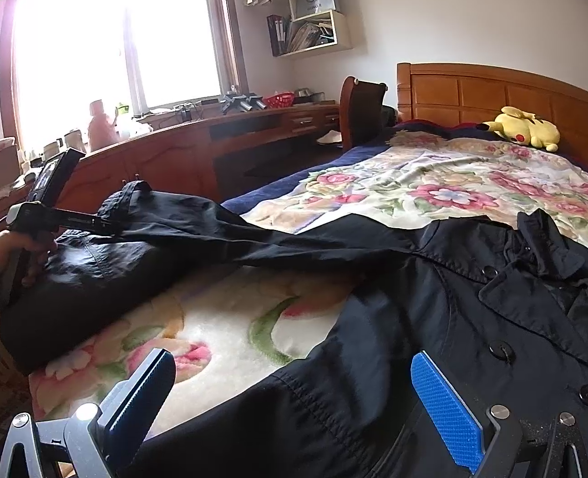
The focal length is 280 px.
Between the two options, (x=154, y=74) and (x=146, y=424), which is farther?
(x=154, y=74)

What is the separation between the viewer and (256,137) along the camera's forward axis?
1.355 meters

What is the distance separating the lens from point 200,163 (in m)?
1.123

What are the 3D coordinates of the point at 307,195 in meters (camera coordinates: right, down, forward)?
(0.031, -0.099, 0.639)

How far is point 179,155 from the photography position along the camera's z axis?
103.1 centimetres

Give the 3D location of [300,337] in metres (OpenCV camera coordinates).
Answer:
(0.006, 0.092, 0.252)

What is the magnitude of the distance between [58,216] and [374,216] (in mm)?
492

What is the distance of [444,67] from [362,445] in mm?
1935

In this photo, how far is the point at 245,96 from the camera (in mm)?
1473

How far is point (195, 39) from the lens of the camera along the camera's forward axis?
1.419 m

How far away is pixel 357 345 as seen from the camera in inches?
7.75

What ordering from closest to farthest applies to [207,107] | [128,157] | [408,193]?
[408,193]
[128,157]
[207,107]

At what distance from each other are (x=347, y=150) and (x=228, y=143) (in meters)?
0.542

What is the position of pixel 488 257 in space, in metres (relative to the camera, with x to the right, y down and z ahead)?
(0.247, 0.017, 0.294)

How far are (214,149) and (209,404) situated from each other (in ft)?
3.775

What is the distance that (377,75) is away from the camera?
168.8 centimetres

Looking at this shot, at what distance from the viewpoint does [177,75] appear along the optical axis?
4.620 ft

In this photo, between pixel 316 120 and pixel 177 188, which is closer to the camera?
pixel 177 188

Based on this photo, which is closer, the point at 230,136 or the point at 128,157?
the point at 128,157

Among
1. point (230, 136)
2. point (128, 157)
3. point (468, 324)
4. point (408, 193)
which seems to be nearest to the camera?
point (468, 324)

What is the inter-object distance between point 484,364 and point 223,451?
0.665 ft

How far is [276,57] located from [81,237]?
6.733 ft

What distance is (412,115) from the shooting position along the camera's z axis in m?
1.558
